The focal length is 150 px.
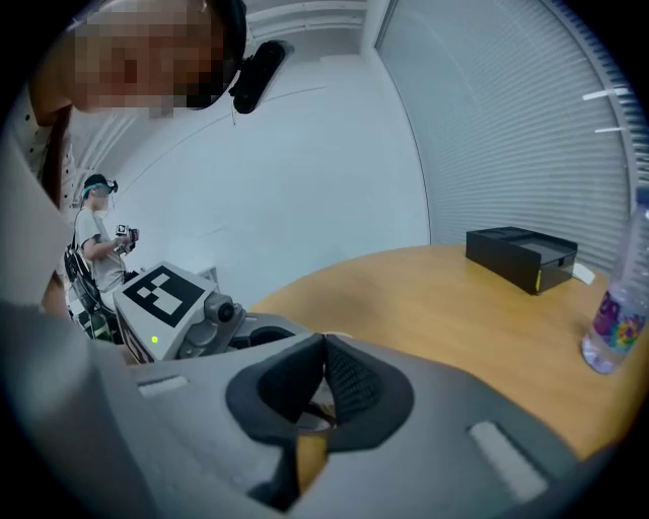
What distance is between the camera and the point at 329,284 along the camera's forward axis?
434mm

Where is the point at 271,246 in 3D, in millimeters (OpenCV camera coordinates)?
(-473, -100, 1285)

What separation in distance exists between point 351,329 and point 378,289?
5.54 inches

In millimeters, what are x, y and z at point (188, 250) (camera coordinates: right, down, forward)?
(-1468, -79, 1305)

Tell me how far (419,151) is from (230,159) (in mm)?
1533

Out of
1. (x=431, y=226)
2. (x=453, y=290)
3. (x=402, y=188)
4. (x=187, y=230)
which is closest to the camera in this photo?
(x=453, y=290)

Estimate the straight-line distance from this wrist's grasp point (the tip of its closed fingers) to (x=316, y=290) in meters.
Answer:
0.306

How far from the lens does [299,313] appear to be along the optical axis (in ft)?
1.031

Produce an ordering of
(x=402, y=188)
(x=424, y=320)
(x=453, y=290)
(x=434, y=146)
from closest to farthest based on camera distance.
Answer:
(x=424, y=320)
(x=453, y=290)
(x=434, y=146)
(x=402, y=188)

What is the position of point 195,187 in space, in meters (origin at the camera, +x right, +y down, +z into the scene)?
(-1.282, -0.703, 1.149)

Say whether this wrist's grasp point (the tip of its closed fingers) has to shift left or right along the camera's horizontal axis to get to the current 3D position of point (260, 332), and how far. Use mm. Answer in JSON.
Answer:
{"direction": "left", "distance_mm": 63}

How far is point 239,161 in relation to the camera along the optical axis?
1.104 meters

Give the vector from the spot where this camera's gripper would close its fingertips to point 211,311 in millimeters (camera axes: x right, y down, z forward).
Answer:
(-93, -6, 6)

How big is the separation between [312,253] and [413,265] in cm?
94.3

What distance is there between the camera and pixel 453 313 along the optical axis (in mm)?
200

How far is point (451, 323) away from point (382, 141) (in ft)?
4.608

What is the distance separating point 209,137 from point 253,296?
1658 mm

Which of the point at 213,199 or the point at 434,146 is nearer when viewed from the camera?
the point at 434,146

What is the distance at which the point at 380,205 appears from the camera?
117.4 cm

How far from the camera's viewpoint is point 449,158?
613mm

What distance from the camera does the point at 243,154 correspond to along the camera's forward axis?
3.574ft

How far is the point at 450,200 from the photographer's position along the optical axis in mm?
714

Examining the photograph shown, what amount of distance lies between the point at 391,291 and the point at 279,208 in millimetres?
1139

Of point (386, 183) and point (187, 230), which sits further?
point (187, 230)

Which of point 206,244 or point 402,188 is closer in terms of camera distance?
point 402,188

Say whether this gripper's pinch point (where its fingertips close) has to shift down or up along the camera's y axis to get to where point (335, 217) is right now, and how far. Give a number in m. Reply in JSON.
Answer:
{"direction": "up", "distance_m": 0.385}

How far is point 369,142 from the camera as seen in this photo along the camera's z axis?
105.1cm
